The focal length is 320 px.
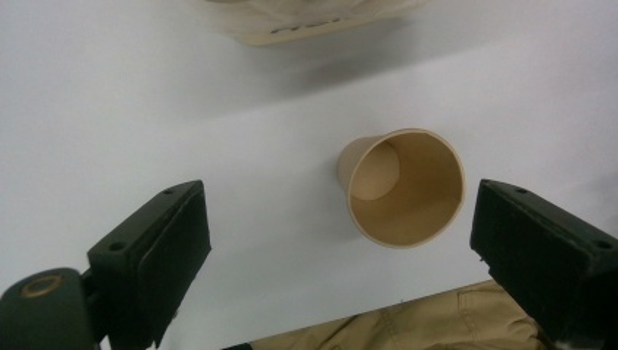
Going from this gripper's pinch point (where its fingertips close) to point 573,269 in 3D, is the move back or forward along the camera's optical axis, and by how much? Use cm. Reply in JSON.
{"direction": "back", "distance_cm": 4.9}

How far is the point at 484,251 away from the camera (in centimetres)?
9.4

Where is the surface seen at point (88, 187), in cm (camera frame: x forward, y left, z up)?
(24.0, 16.9, -0.9)

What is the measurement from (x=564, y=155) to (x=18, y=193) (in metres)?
0.455

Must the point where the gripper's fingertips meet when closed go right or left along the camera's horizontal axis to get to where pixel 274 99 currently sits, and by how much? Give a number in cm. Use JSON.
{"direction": "left", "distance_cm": 3.6}

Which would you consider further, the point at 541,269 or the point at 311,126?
the point at 311,126

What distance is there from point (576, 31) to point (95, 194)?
412 mm

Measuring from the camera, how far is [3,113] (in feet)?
0.731

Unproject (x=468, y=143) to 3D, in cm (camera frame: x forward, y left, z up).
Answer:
(27.2, -13.8, 2.7)

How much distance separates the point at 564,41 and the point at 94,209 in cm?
40.7

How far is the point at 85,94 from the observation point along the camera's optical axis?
22.6cm

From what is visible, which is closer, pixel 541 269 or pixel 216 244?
pixel 541 269

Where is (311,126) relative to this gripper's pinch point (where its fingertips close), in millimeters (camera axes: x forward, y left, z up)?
(138, 8, 46)

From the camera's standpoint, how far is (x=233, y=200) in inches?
10.09

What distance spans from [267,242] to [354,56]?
16.7cm

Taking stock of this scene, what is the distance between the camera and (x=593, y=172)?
0.964 ft

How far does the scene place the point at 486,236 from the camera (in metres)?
0.093

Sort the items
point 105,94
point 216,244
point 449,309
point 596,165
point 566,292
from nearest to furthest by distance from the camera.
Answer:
point 566,292 < point 105,94 < point 216,244 < point 596,165 < point 449,309

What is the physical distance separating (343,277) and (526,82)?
0.231 metres

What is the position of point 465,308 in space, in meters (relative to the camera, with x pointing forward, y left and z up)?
(0.383, -0.191, -0.162)

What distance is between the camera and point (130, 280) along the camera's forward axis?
0.060m

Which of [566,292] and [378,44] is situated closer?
[566,292]

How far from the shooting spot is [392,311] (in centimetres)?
39.1

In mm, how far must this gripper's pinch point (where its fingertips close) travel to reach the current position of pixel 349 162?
103

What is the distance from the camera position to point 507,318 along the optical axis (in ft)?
1.265

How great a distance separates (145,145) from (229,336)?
180 millimetres

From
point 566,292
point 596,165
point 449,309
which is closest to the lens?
point 566,292
